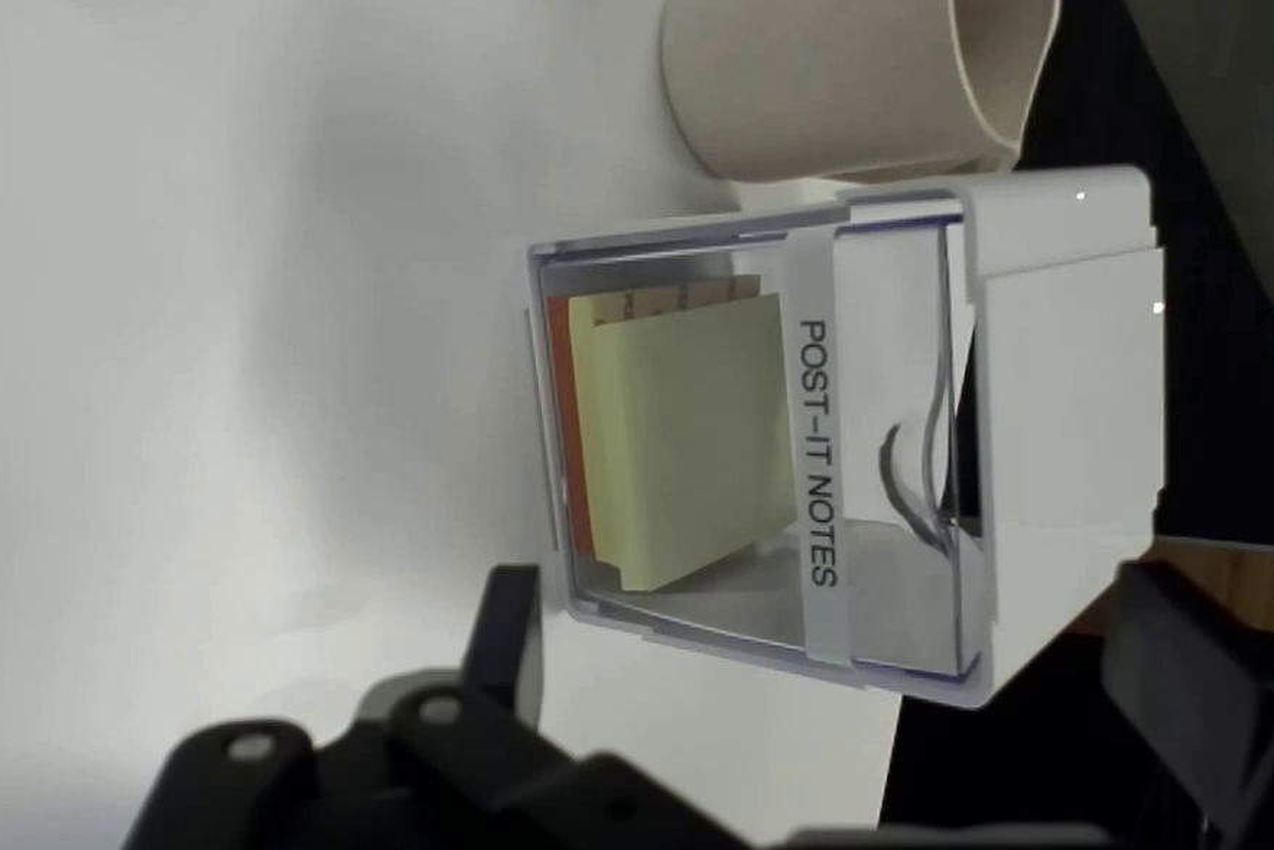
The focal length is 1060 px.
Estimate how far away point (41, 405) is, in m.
0.213
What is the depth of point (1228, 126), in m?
3.455
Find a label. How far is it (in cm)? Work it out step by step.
Position in the image: (808, 307)
Endpoints: (806, 231), (824, 661)
Span in pixels = sqrt((824 - 806)**2 + (661 - 231)**2) = 430 px
Real span ~ 10.2 cm
Distance = focal length * real span / span in pixels = 1060 * 10.2 / 430 = 25.1 cm
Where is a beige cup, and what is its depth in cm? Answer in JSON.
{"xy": [852, 35], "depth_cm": 29.5}
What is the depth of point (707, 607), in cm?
29.6
